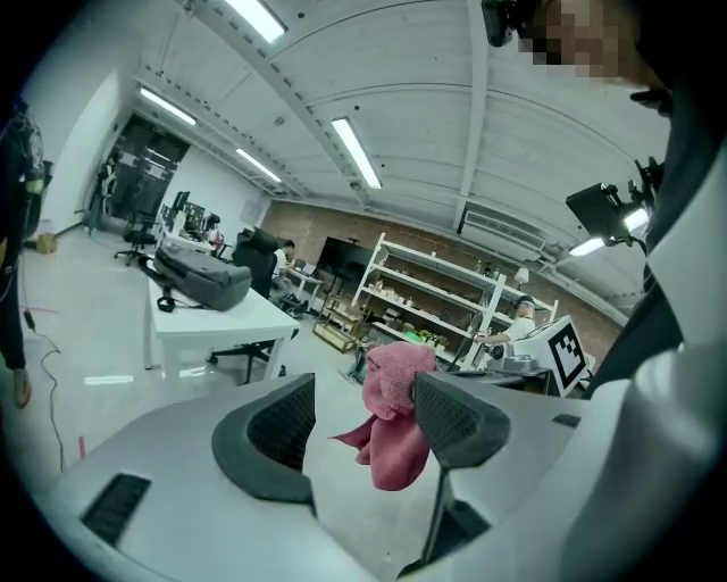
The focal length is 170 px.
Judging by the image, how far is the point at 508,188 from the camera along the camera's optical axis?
1.637 m

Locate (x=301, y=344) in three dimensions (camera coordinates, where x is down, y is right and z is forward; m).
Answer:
(0.732, -0.895, 2.252)

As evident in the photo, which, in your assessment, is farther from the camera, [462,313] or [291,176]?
[291,176]

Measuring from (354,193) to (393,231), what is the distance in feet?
3.841

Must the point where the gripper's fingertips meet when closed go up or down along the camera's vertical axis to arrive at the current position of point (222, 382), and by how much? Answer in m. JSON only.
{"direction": "down", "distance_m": 0.640}

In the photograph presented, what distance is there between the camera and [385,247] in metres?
3.268

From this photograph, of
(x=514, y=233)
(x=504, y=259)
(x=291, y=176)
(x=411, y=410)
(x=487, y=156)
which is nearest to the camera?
(x=411, y=410)

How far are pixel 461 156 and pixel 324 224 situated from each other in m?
3.552

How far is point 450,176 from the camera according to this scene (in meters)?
2.055

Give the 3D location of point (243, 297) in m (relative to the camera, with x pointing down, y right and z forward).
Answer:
(0.024, -0.612, 0.755)

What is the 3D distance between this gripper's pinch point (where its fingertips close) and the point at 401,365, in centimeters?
6.7

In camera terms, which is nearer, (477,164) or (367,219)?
(477,164)

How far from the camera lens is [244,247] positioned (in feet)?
3.926

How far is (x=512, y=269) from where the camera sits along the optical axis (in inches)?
106.54

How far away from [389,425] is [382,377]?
0.051m

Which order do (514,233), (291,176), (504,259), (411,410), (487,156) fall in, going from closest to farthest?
(411,410) < (487,156) < (514,233) < (504,259) < (291,176)

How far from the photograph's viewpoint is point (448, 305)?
306.3cm

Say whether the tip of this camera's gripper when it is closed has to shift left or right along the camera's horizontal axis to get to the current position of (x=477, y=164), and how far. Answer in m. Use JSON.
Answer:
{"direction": "right", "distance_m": 1.339}

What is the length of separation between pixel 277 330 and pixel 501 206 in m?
3.031

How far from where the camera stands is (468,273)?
2.411m

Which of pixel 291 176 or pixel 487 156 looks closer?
pixel 487 156

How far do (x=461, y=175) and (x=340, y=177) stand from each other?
249.2 centimetres

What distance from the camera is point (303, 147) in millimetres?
2553

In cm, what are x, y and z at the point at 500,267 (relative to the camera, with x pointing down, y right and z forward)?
(-47.8, 258.7, 280.9)

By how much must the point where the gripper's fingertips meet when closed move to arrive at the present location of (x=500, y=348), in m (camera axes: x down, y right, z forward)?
(0.017, 0.161, 0.069)

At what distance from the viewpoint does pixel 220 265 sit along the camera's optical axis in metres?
0.650

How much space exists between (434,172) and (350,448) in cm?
330.9
